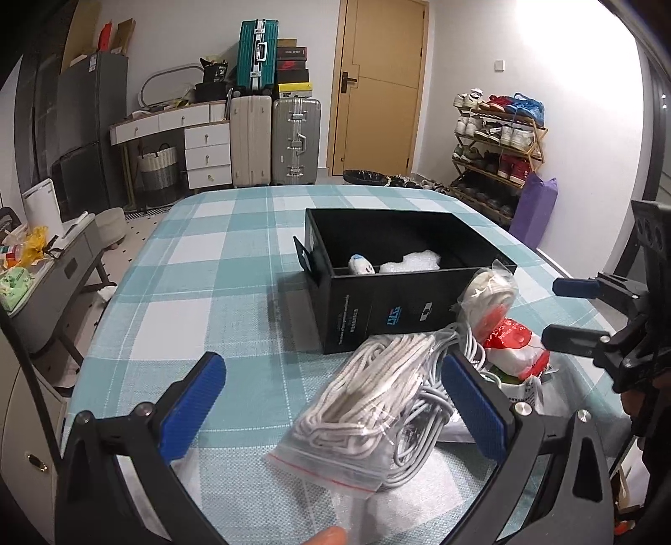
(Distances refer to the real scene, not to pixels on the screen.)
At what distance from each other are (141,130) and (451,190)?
2408 mm

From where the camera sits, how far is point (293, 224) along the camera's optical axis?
1.272 feet

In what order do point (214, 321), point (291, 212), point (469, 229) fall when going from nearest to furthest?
1. point (214, 321)
2. point (469, 229)
3. point (291, 212)

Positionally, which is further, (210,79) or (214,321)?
(210,79)

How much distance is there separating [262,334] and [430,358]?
0.437 feet

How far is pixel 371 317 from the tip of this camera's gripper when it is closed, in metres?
0.057

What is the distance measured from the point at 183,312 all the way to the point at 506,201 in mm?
1756

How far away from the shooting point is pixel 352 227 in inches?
10.36

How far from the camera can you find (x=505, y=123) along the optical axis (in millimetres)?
1129

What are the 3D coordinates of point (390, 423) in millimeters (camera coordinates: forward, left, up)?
(110, -28, -71)

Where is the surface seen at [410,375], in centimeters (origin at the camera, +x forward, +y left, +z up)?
(13.4, -4.3, -5.4)

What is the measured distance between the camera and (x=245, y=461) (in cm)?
11.8

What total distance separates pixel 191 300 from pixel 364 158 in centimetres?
249.7

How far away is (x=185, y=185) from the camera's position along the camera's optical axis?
171.8 cm

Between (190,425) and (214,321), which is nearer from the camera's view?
(190,425)

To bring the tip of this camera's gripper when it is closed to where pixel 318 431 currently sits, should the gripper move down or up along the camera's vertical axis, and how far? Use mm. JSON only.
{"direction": "down", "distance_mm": 44}

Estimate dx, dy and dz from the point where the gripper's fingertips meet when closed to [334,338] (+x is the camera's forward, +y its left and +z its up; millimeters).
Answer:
(55, 0, -9)

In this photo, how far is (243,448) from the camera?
12.6 cm

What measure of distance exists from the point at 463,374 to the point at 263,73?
199.6 cm

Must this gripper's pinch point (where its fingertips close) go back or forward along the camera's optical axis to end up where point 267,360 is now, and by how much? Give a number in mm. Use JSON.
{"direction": "forward", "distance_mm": 54}

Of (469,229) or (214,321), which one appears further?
(469,229)

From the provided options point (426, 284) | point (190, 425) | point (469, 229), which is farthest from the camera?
point (469, 229)

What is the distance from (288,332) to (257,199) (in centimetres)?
34.9

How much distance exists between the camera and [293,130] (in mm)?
1592

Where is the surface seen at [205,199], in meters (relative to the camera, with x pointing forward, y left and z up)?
(0.468, 0.266, 0.163)

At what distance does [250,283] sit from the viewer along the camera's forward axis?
0.849 ft

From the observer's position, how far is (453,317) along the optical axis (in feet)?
0.685
